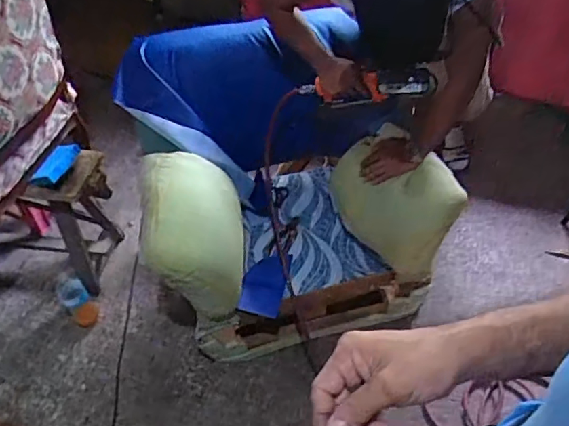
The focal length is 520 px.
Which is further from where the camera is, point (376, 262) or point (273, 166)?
point (273, 166)

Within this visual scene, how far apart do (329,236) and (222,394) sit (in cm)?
57.5

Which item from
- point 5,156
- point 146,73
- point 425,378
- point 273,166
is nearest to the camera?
point 425,378

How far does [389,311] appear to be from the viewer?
164.8 cm

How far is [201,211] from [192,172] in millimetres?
116

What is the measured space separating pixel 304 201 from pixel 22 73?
0.895 metres

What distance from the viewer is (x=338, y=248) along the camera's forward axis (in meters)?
1.577

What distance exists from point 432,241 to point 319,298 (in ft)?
1.145

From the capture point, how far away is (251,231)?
161.0 cm

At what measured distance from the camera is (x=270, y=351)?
1.627 metres

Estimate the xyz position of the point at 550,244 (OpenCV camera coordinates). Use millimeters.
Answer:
(927, 109, 1827)

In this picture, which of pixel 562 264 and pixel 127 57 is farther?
pixel 562 264

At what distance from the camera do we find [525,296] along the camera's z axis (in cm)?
173.6

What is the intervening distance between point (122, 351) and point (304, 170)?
0.849 m

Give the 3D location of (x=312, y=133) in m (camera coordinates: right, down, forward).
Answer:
(0.088, -0.246, 1.616)

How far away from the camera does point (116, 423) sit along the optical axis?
1542 millimetres

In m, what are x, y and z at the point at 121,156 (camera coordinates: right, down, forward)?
(-0.726, -0.251, 2.316)

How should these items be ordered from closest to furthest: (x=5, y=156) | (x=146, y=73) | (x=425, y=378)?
(x=425, y=378) → (x=5, y=156) → (x=146, y=73)

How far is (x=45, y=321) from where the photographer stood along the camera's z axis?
1801 millimetres

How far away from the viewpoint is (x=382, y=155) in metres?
1.388

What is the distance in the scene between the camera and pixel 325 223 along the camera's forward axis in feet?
5.395

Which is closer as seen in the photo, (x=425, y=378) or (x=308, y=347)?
(x=425, y=378)

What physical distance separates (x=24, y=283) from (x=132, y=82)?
3.017 feet
